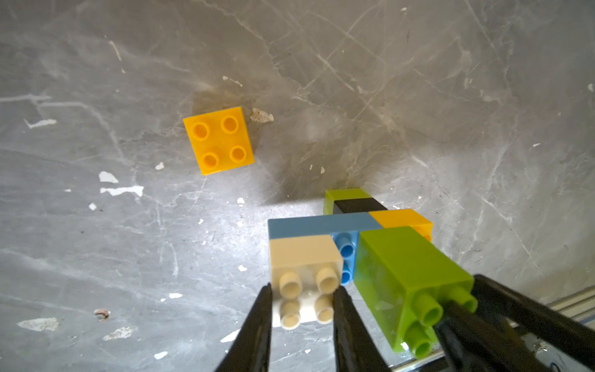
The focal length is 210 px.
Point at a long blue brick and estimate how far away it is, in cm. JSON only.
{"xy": [344, 226], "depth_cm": 11.4}
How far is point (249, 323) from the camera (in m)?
0.071
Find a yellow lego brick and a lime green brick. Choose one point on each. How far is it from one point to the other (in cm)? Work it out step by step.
Yellow lego brick: at (218, 133), depth ≈ 11.7 cm
Lime green brick: at (407, 279), depth ≈ 8.0 cm
Difference in the image plane ≈ 10.7 cm
Depth difference = 11.7 − 8.0 = 3.7 cm
Straight-line distance = √(difference in the image plane² + depth difference²) = √(10.7² + 3.7²) = 11.3 cm
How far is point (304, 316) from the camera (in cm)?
9.4
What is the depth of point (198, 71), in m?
0.123
